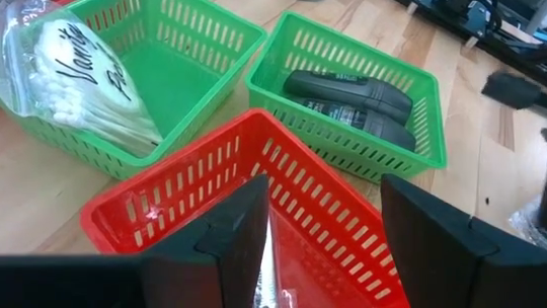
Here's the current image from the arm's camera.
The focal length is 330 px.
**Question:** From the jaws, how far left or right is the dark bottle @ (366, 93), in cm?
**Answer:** right: 4.5

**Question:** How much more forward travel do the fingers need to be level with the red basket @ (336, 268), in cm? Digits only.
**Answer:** 7.3

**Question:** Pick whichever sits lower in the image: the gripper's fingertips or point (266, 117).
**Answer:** the gripper's fingertips

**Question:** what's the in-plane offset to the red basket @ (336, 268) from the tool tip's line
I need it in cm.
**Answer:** right: 1.4, down: 10.4

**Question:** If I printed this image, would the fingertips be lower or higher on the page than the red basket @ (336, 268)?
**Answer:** higher

